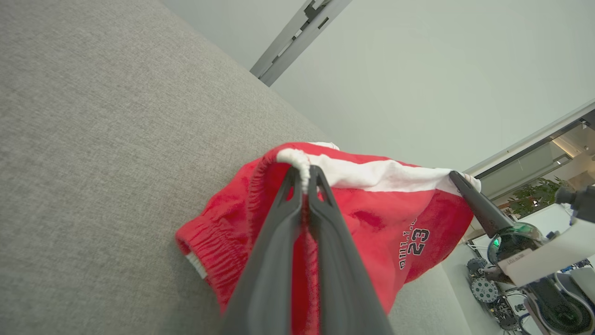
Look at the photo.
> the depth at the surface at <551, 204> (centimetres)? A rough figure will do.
roughly 283 centimetres
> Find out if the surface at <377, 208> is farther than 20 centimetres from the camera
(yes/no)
no
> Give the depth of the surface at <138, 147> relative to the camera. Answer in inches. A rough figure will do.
roughly 6 inches
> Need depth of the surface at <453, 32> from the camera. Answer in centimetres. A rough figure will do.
roughly 64 centimetres
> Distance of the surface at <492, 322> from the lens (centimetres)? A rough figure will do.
roughly 196 centimetres
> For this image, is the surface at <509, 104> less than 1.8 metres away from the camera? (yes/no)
yes
